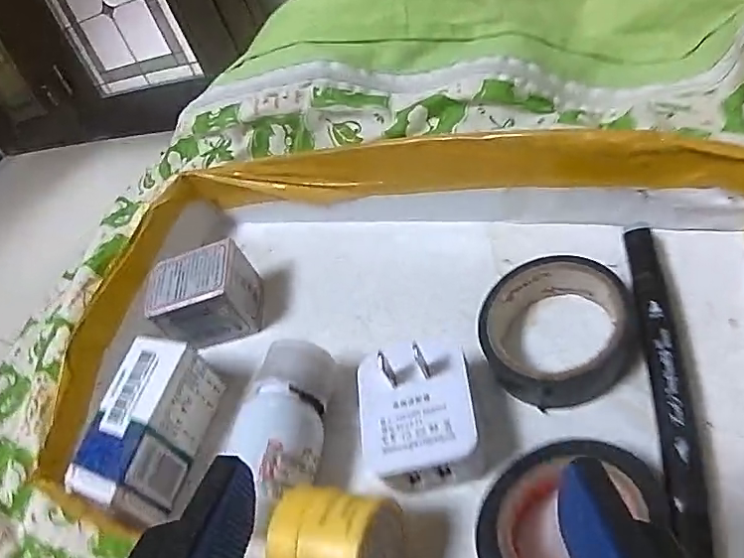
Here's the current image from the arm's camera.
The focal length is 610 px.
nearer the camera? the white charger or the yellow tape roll yellow tape roll
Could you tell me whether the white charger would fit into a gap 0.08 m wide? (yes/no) Yes.
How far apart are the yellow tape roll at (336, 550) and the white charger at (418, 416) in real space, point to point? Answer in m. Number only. 0.057
